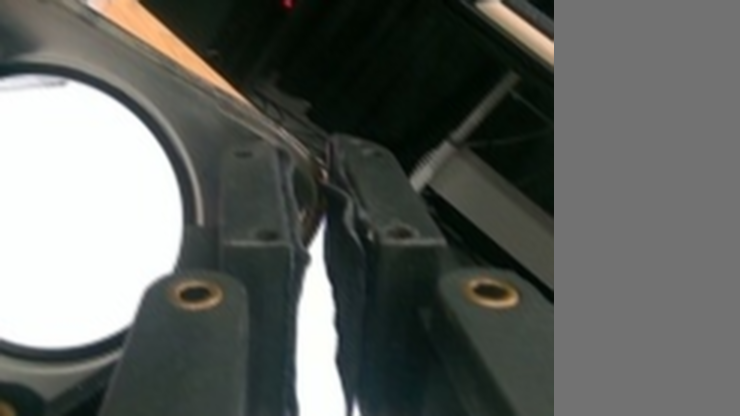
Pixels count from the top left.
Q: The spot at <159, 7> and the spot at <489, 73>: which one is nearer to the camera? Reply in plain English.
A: The spot at <159, 7>, I think.
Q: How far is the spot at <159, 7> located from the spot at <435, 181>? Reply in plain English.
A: roughly 3 ft
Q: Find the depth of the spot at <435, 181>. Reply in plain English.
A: Roughly 6 ft from the viewpoint.
